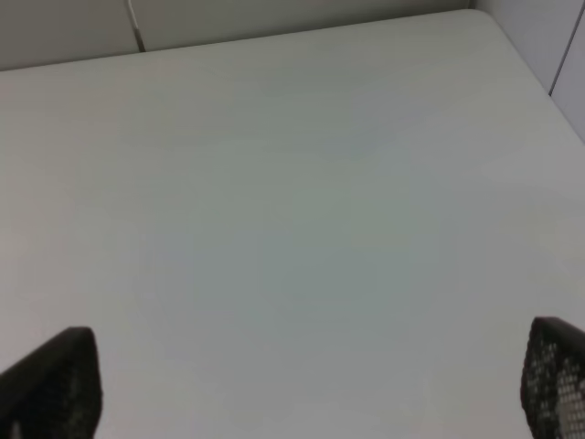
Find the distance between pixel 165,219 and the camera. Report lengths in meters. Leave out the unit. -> 0.494
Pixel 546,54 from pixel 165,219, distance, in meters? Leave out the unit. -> 0.416
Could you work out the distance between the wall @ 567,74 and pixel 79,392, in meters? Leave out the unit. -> 0.563
